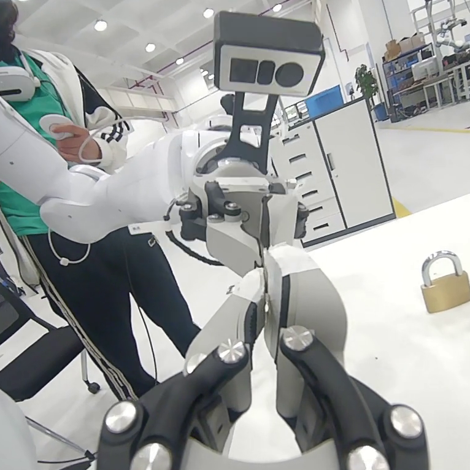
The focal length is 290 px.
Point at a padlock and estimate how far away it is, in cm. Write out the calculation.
Position in the image: (447, 284)
Opposite edges: (421, 286), (467, 273)
Apparent size = √((467 − 421)² + (286 − 273)²) = 48 px
True size ≈ 4.4 cm
Depth = focal length × true size / apparent size = 290 × 4.4 / 48 = 26.6 cm
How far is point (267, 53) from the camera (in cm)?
17.7
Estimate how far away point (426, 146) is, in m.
3.56
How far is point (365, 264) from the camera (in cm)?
43.4
